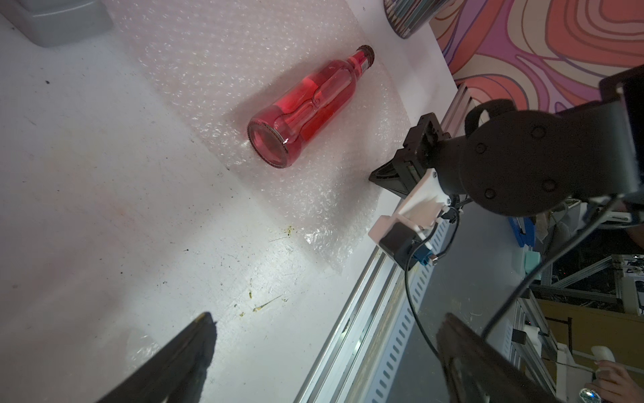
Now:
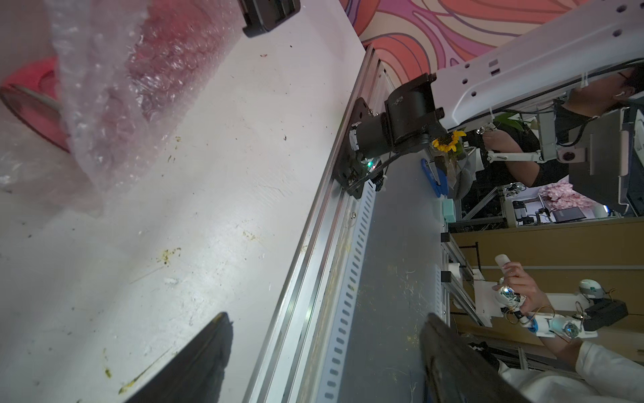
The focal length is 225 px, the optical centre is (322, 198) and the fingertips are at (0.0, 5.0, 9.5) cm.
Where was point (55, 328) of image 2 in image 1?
[233, 255]
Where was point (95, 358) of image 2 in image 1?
[246, 282]
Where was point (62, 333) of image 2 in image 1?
[235, 259]
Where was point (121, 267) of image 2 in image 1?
[266, 229]
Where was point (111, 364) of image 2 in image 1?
[252, 290]
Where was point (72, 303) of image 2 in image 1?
[242, 243]
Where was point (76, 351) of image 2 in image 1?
[239, 273]
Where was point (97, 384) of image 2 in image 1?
[244, 299]
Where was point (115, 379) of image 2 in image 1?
[252, 301]
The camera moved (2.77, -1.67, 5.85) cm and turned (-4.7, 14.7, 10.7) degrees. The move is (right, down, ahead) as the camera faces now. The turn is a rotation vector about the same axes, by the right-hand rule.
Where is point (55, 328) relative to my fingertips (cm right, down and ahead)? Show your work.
In image 1: (233, 255)
Lens distortion: small
Without the rotation = (233, 255) rotated by (4.7, -14.7, -10.7) degrees = (173, 265)
Shift in x = 173 - 55 = 118 px
Pixels from centre = 173 - 322 = -149 px
Depth = (focal length * move right - pixels from centre * move ahead) / shift = (225 * 2.77 - (-149) * 5.85) / 118 = (623.25 - (-871.65)) / 118 = 1494.9 / 118 = 12.7 cm
Right of the camera: about -15.1 cm
Down from the camera: about 6.9 cm
From the fingertips = (right, down, depth) - fingertips = (-15.1, 6.9, 12.7) - (0.0, 5.0, 9.5) = (-15.1, 1.9, 3.2) cm
Would the fingertips close on that exact spot? no
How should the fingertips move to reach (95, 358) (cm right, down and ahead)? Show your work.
In image 1: (246, 282)
Lens distortion: small
Without the rotation = (246, 282) rotated by (4.7, -14.7, -10.7) degrees = (196, 289)
Shift in x = 196 - 95 = 101 px
Pixels from centre = 196 - 322 = -126 px
Depth = (focal length * move right - pixels from centre * move ahead) / shift = (225 * 2.77 - (-126) * 5.85) / 101 = (623.25 - (-737.1)) / 101 = 1360.35 / 101 = 13.5 cm
Right of the camera: about -13.7 cm
Down from the camera: about 9.0 cm
From the fingertips = (right, down, depth) - fingertips = (-13.7, 9.0, 13.5) - (0.0, 5.0, 9.5) = (-13.7, 4.0, 4.0) cm
Would the fingertips close on that exact spot? no
